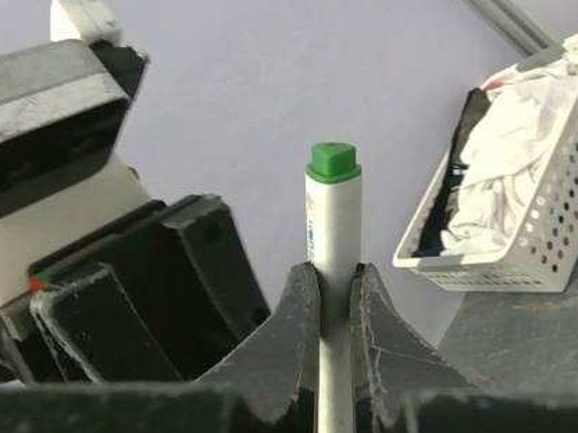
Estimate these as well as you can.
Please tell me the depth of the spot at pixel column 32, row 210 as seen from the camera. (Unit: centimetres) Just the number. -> 19.3
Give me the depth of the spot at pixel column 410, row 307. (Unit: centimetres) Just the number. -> 73.0
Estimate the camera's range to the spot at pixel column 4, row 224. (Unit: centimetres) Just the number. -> 18.9
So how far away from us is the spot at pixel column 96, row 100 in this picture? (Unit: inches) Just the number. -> 6.4
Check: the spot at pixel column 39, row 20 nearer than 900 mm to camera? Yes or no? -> yes
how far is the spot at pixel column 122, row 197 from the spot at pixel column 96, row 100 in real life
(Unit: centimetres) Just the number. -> 4.9
